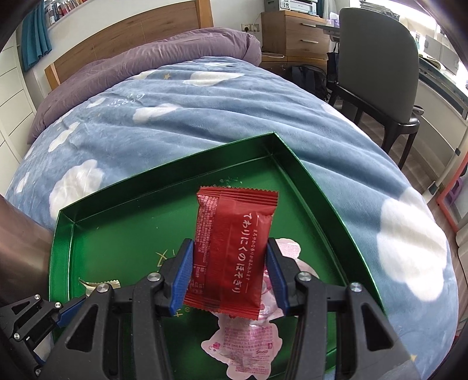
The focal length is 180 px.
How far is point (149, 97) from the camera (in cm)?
40.0
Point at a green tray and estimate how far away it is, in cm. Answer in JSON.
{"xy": [120, 231], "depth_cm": 17.2}
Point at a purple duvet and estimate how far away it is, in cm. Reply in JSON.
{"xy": [98, 75], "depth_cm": 63.3}
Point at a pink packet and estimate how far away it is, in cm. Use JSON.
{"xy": [247, 345], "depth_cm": 9.1}
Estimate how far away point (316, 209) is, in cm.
14.7
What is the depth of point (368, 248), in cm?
12.5
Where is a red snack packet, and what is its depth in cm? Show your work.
Pixel: (234, 218)
Edge pixels: (194, 244), (264, 255)
Size in the image = √((264 - 194)² + (255 - 244)²) = 71 px
Actual size ≈ 4.6 cm
Distance from the camera = focal length × actual size / size in the image = 180 × 4.6 / 71 = 11.7 cm
